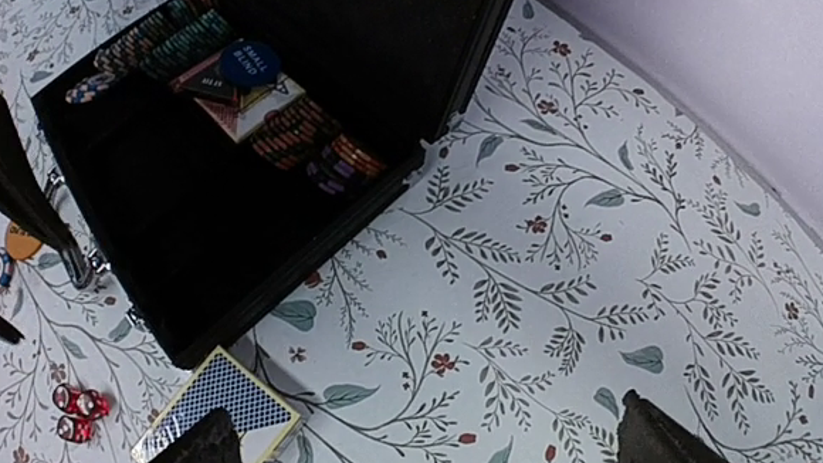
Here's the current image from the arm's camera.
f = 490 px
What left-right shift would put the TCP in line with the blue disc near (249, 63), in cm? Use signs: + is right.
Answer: -13.2
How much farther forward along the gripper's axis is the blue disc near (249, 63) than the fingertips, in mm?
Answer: 289
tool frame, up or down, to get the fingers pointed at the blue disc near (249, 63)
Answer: up
